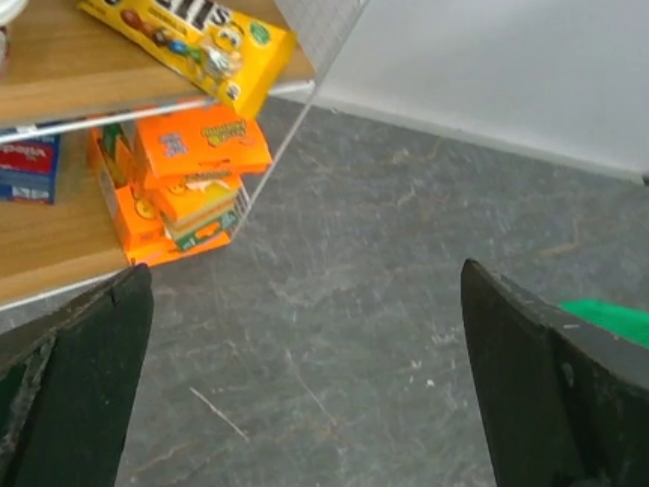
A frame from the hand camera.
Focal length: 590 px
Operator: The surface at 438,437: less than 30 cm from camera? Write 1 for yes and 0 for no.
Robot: 0
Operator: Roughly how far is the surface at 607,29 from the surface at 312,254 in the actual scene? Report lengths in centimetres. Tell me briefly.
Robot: About 46.3 cm.
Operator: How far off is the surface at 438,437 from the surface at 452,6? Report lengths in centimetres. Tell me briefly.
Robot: About 47.6 cm apart.
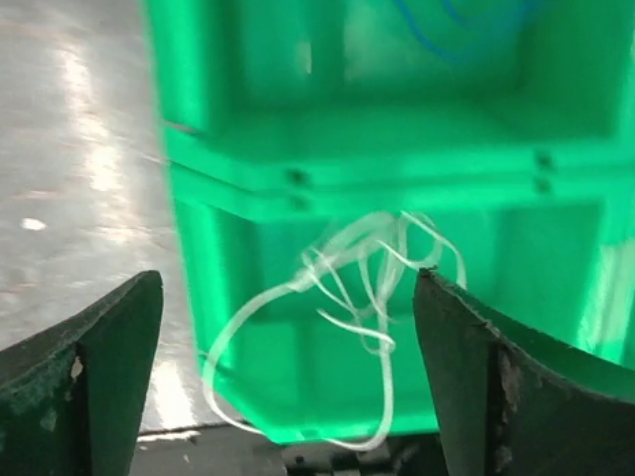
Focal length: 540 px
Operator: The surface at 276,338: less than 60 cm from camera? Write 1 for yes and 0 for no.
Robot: 1
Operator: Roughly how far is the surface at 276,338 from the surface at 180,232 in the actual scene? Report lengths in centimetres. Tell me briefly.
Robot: About 8.0 cm.
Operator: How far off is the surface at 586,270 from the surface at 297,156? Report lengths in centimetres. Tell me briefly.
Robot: About 12.5 cm apart.
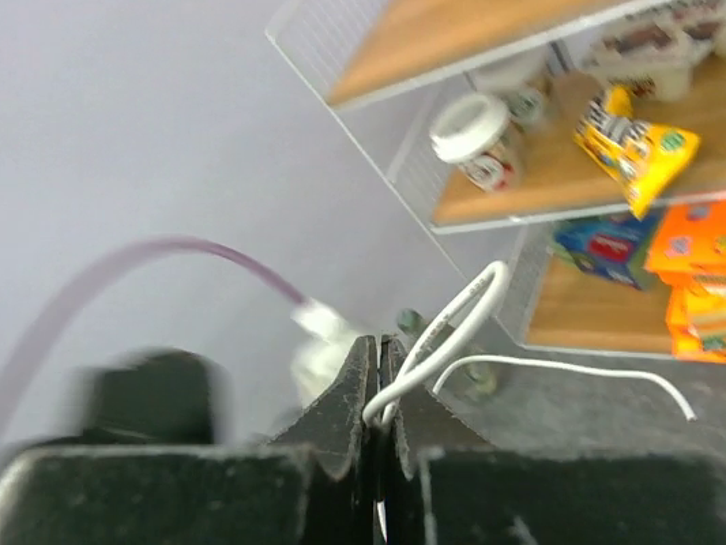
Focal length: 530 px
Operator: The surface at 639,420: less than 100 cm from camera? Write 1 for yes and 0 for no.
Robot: 1
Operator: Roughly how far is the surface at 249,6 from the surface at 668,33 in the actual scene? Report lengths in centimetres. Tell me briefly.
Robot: About 40.2 cm.
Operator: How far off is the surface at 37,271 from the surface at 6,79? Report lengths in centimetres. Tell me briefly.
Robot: About 18.5 cm apart.
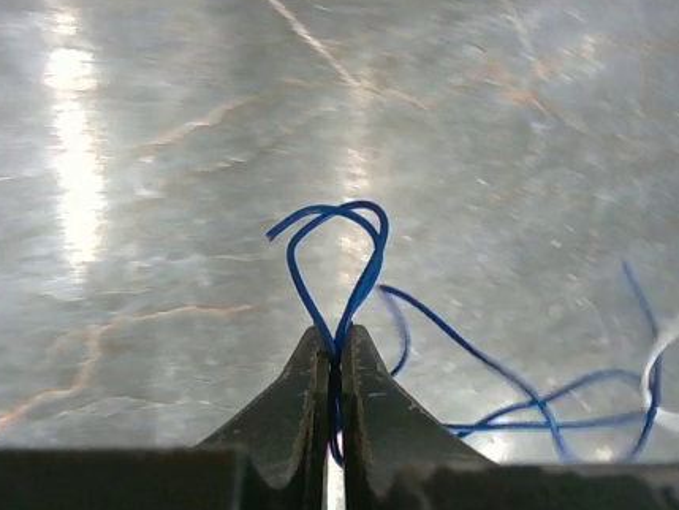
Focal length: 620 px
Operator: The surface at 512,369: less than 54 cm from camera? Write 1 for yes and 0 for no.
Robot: 1
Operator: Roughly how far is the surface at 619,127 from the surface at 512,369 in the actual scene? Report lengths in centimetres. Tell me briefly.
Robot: About 15.2 cm.
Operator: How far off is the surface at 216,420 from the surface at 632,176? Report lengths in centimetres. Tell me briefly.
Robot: About 26.4 cm apart.
